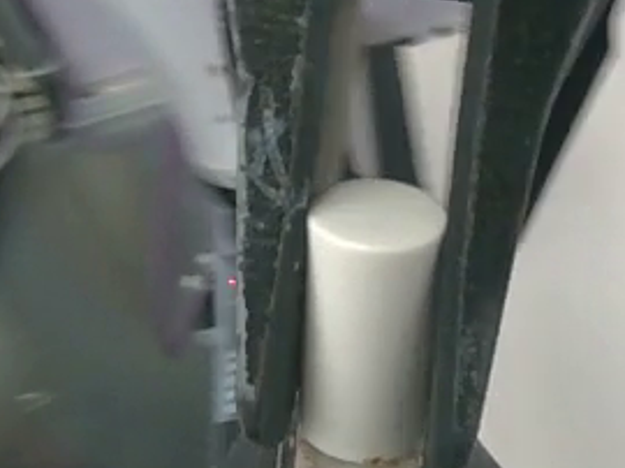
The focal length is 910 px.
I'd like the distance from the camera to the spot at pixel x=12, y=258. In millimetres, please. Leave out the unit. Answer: 785
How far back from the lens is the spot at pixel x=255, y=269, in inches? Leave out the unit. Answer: 3.9
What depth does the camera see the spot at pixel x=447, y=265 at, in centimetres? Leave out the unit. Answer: 9.6
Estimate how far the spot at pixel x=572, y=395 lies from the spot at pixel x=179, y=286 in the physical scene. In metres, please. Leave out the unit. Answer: 0.313
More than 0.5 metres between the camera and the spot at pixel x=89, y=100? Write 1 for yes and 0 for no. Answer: 1
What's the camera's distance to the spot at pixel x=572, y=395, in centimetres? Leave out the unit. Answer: 54.3
